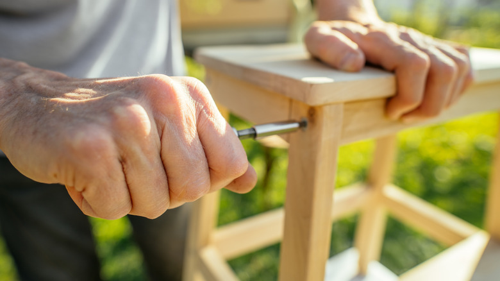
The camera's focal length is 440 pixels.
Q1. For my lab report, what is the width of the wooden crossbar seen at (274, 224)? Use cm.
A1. 3.7 cm

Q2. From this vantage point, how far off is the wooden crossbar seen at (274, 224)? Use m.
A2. 0.567 m

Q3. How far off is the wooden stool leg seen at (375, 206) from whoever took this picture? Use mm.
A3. 665 mm

